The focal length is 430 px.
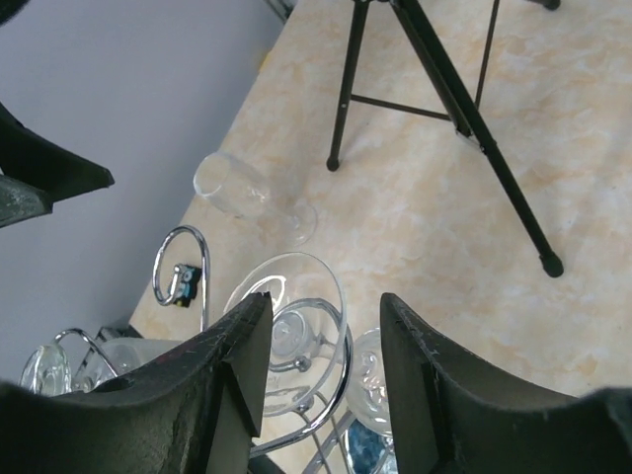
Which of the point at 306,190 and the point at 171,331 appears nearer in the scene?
the point at 306,190

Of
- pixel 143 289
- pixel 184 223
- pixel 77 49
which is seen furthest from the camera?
pixel 143 289

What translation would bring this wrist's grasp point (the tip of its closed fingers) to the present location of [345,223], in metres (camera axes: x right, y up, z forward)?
(0.039, 0.040, 0.453)

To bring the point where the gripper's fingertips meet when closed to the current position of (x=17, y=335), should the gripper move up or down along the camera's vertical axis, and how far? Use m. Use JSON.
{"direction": "down", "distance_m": 0.142}

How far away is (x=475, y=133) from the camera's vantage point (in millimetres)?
371

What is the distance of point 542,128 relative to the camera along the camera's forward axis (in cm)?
49.1

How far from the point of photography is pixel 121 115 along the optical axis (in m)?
0.73

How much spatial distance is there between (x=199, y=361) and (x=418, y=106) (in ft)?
1.91

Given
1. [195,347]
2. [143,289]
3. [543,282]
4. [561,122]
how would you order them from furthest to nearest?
1. [143,289]
2. [561,122]
3. [543,282]
4. [195,347]

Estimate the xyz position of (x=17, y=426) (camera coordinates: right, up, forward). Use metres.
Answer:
(-0.024, -0.015, 0.034)

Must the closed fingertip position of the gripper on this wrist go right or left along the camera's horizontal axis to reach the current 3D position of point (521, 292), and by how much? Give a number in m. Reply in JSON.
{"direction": "right", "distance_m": 0.218}

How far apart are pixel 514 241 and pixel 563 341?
11.6 centimetres

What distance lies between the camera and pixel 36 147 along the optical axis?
1.081ft

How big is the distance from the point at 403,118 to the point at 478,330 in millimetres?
313

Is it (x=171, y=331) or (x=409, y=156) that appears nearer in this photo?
(x=409, y=156)

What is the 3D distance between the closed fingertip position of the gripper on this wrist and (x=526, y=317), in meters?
0.37

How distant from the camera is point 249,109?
81.0 centimetres

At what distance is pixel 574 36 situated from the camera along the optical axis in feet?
1.66

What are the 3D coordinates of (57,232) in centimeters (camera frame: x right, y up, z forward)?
(-42.5, 0.7, 71.8)

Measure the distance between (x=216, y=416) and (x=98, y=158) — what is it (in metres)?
0.75

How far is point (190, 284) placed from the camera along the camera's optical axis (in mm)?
714

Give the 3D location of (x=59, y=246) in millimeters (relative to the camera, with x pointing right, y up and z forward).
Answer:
(-428, -16, 728)

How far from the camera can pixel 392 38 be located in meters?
0.67

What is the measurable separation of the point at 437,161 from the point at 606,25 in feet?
0.82

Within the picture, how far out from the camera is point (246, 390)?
0.336 feet

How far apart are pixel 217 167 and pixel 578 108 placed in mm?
427
